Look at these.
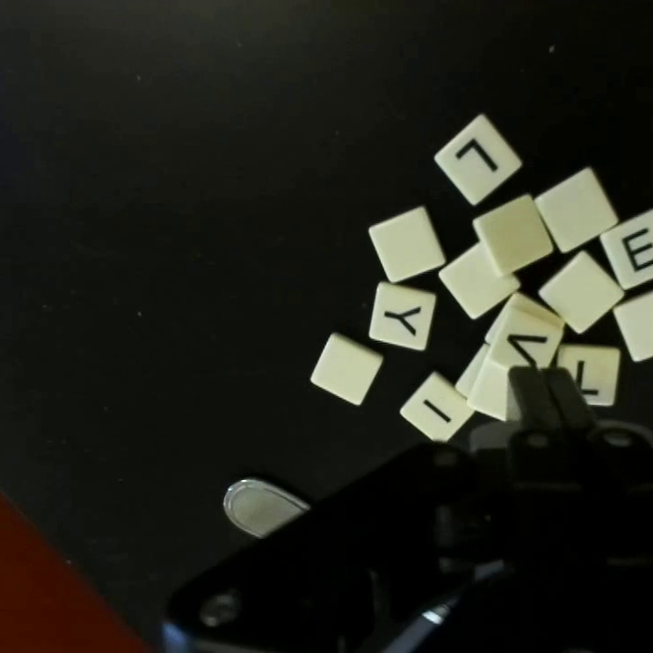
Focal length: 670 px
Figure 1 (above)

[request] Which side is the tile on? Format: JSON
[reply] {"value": "right"}
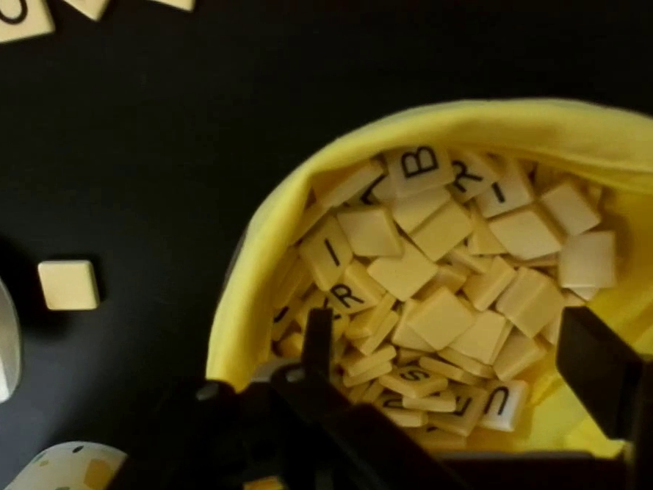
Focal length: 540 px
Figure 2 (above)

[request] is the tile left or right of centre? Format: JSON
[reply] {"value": "right"}
